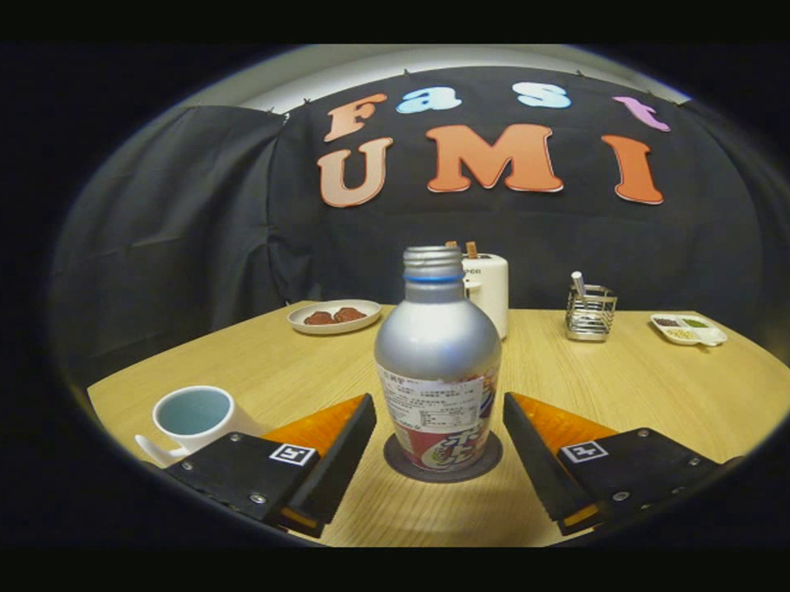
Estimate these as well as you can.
Input: Looking at this image, is the silver metal bottle too wide for a gripper whose fingers open to 4.8 cm?
Output: Yes
Input: In the picture, does the path from the dark round coaster at <443, 476> to the silver metal bottle go down or up?
Output: up
Input: Compared to the white container at <488, 292>, which way vertically is the dark round coaster at <443, 476> in the image, down or up?
Output: down
